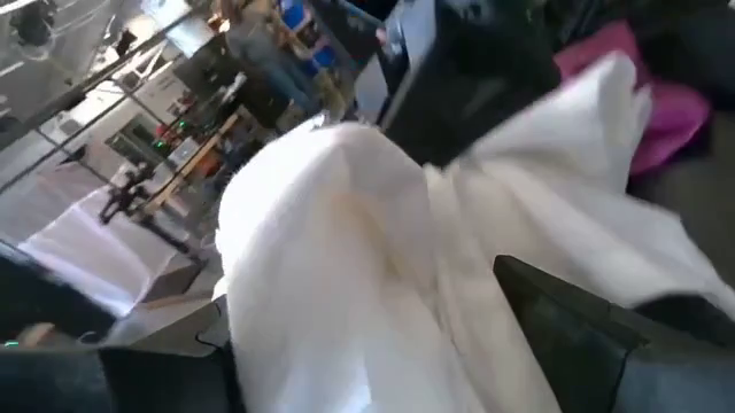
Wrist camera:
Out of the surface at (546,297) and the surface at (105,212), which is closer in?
surface at (546,297)
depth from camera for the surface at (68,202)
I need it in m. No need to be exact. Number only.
3.5
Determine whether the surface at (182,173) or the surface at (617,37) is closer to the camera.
surface at (617,37)
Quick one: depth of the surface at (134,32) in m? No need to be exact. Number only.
3.8
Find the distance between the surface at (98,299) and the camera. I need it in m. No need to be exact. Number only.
3.6
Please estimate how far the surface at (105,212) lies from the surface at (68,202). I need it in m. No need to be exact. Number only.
0.3
